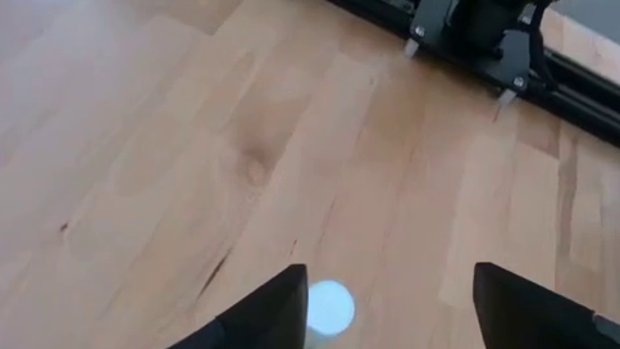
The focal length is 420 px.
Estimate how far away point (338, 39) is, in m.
0.391
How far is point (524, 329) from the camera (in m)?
0.085
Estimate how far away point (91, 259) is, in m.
0.239
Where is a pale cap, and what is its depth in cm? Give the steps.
Position in the image: (329, 309)
Edges: (328, 340), (333, 280)
Size in pixels = sqrt((333 - 328)^2 + (340 - 280)^2) = 60 px
Real size ≈ 2.9 cm
Distance from the camera = focal length * real size / size in pixels = 420 * 2.9 / 60 = 20.3 cm
